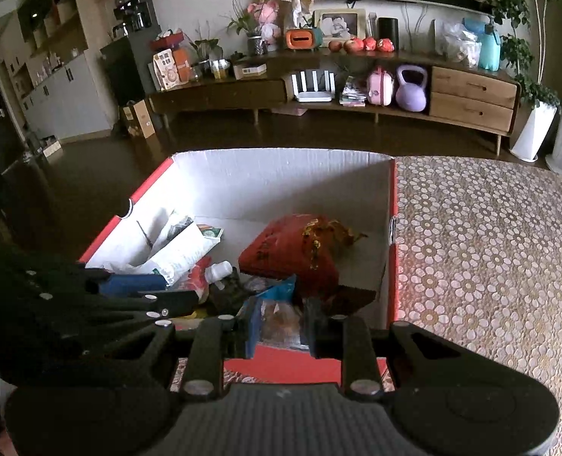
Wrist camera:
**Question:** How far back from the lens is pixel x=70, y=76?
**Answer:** Looks like 206 centimeters.

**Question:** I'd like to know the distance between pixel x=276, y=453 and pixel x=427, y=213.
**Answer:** approx 39 centimeters

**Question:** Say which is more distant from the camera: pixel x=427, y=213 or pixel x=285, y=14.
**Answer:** Pixel x=285, y=14 is more distant.

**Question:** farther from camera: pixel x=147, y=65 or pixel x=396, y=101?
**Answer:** It's pixel x=147, y=65.

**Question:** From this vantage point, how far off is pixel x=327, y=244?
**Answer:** That's 28 centimeters.

